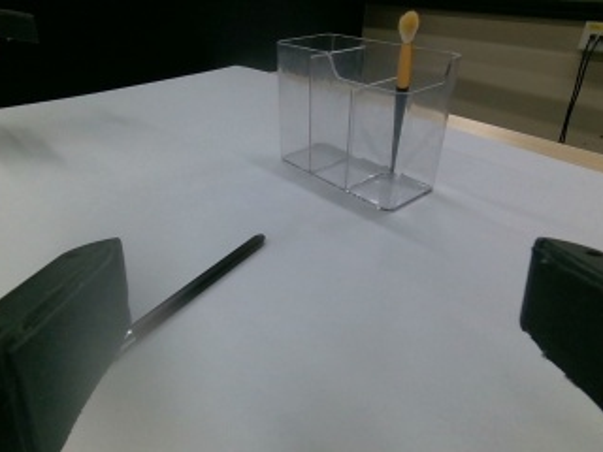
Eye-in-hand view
Compared with the point at column 302, row 370, the point at column 517, row 112 is farther from the lens by 123.2 cm.
The point at column 586, row 409 has a depth from the camera of 16.6 cm.
The segment joining the point at column 391, row 176 and the point at column 89, row 185 has a length of 23.9 cm.
Seen from the camera, the point at column 78, row 370 lies at a depth of 6.2 cm.
A string stretched from the point at column 586, row 409 to the point at column 168, row 211 would measure 26.0 cm.
The straight-line distance between the point at column 78, row 370 and the point at column 517, row 112 is 160.7 cm.
Of the point at column 89, row 185 and the point at column 391, row 176, the lower depth value goes to the point at column 391, row 176.
